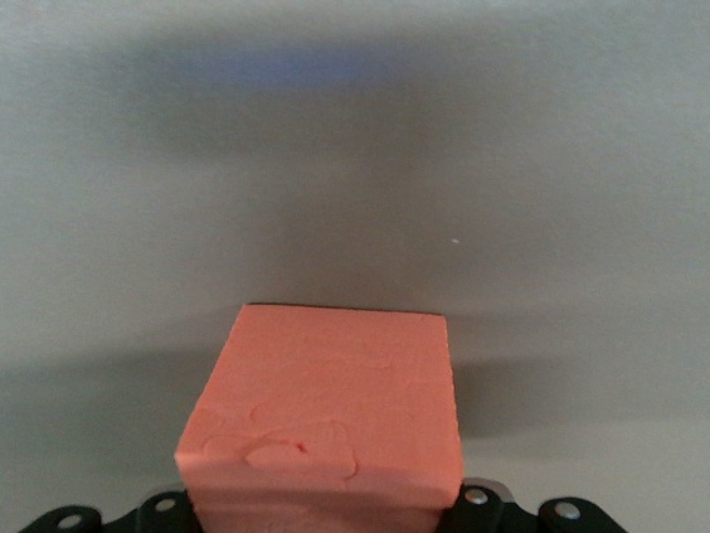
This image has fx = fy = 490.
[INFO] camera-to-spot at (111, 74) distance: 12.0 cm
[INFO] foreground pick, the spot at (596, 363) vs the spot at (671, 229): The spot at (671, 229)
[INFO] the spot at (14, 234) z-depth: 14.4 cm
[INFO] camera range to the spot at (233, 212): 13.4 cm
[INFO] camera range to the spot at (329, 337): 13.7 cm
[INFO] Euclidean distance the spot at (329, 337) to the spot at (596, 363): 8.2 cm
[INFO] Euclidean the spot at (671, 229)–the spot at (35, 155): 16.9 cm
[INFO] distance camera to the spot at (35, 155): 13.2 cm
